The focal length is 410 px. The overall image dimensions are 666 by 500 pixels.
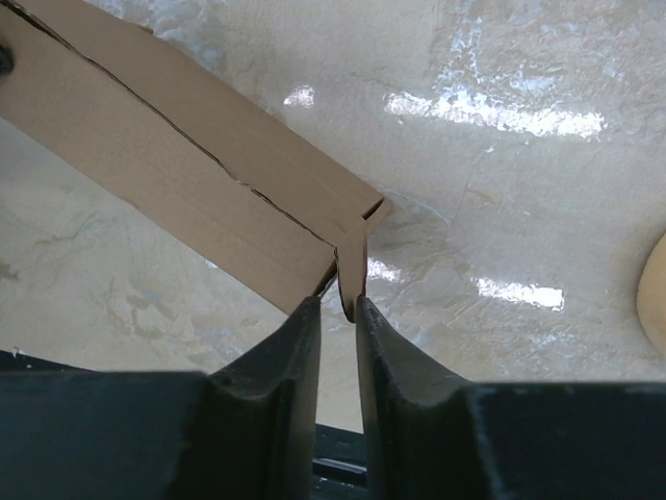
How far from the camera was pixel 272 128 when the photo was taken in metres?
0.239

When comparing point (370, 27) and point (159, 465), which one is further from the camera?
point (370, 27)

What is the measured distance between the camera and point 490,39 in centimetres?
22.2

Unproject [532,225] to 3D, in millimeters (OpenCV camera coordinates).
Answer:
(111, -18, 238)

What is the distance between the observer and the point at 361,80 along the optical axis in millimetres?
240

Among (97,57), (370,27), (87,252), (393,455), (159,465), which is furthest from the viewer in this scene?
(87,252)

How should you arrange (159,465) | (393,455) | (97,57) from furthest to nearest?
(97,57)
(393,455)
(159,465)

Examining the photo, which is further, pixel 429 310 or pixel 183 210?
pixel 429 310

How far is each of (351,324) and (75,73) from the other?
0.199m

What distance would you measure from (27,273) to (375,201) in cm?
28.3

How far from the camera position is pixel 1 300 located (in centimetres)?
33.1

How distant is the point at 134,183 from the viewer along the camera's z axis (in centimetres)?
17.7

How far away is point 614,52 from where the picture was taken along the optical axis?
21.2 centimetres

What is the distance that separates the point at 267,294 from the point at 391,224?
10.6 centimetres

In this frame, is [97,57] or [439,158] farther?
[439,158]

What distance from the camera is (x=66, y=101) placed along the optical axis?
0.174 meters

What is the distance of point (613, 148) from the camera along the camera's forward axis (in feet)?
0.725

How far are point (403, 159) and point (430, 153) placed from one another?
16 mm

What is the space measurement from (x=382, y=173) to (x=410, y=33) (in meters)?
0.079

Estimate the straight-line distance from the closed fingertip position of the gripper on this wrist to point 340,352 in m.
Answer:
0.139

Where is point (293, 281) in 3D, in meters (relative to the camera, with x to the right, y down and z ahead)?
(-0.020, 0.011, 0.174)

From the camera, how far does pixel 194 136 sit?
0.170 meters

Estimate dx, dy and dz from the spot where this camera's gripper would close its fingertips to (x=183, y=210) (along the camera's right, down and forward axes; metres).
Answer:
(-0.066, -0.037, 0.026)

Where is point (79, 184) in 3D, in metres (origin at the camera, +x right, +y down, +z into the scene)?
(-0.190, -0.052, 0.293)

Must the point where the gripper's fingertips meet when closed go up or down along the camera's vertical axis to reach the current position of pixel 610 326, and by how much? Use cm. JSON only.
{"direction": "down", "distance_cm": 2.4}

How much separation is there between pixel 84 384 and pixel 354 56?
0.243 m

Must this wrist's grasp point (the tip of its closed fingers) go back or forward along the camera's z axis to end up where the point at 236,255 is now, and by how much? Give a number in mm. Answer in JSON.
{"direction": "forward", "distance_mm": 26}
